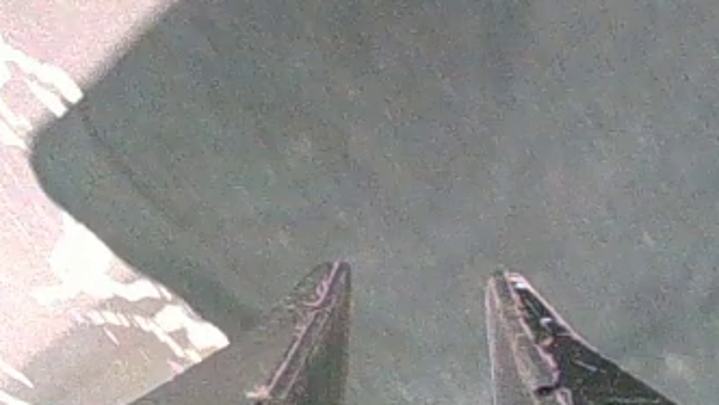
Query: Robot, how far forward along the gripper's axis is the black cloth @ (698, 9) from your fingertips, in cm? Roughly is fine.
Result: 6
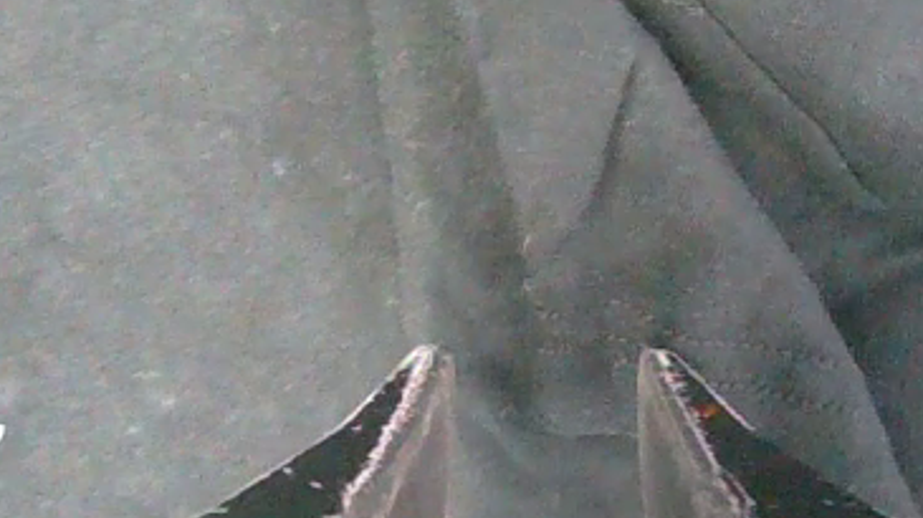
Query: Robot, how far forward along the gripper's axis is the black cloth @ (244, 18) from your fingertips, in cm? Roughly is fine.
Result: 3
